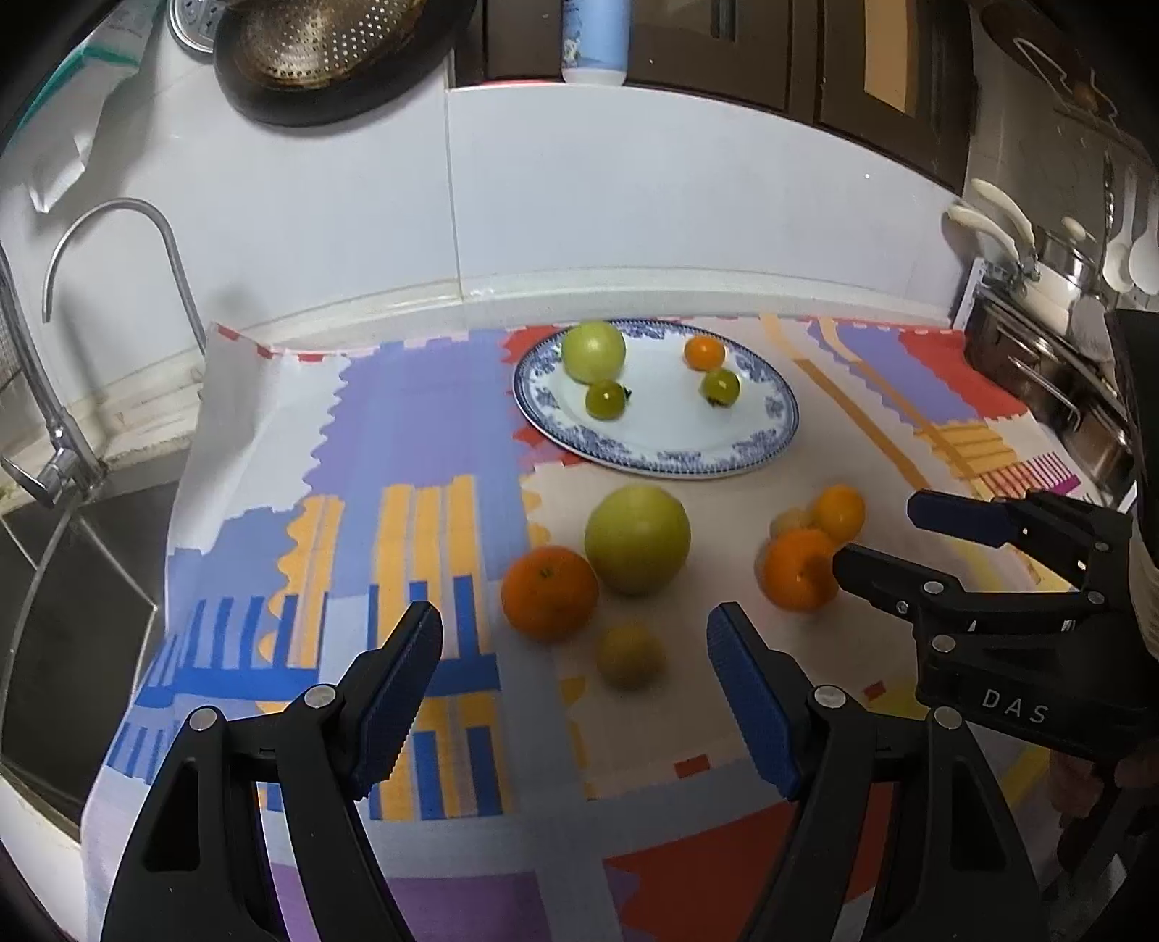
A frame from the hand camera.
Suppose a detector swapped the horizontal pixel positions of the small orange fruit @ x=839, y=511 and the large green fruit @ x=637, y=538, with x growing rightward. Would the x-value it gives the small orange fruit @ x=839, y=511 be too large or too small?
Too small.
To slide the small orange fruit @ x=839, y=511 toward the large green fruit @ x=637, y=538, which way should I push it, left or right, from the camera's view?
Left.
